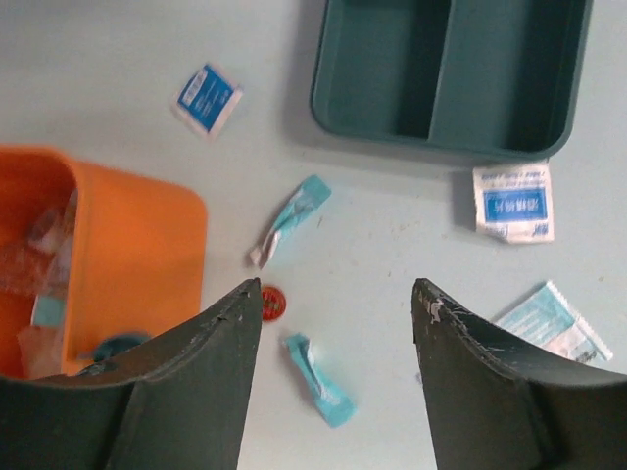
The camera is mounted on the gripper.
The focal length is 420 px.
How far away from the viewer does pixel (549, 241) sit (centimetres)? 25.5
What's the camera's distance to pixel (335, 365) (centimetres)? 28.9
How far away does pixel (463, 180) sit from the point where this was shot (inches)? 10.6
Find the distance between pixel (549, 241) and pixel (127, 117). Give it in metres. 0.315
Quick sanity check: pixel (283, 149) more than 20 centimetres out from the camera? Yep.
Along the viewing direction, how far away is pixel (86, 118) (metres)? 0.341
